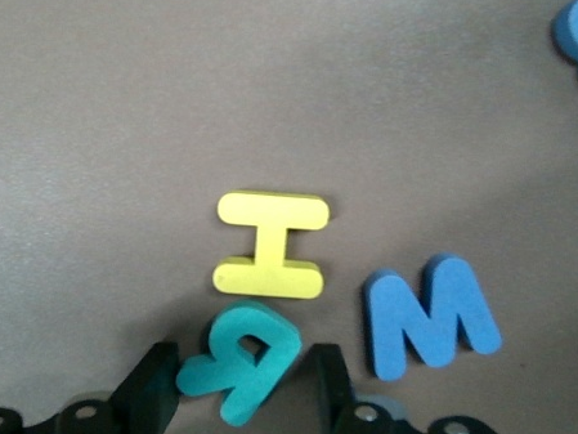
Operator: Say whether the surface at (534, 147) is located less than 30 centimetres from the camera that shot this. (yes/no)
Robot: Yes.
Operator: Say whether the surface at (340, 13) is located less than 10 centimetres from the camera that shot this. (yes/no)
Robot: No.
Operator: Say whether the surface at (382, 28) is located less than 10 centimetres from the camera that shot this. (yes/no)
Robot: No.
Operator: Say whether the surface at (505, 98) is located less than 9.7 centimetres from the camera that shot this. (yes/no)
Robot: No.
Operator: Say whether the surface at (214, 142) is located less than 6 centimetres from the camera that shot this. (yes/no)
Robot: No.
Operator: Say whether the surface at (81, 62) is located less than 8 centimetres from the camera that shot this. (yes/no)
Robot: No.
